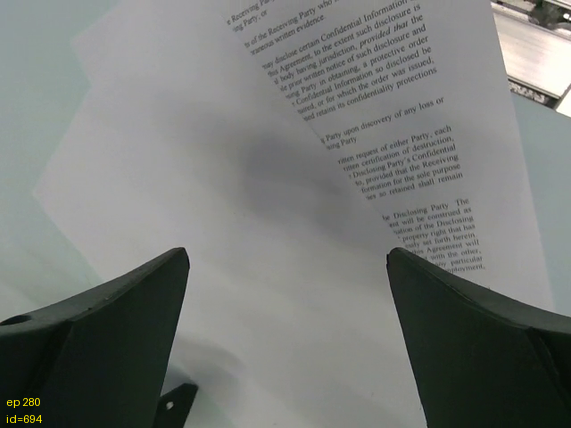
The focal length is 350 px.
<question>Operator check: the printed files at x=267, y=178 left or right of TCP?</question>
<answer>left</answer>
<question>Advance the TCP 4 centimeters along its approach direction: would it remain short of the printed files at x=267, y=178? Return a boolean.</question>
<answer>True</answer>
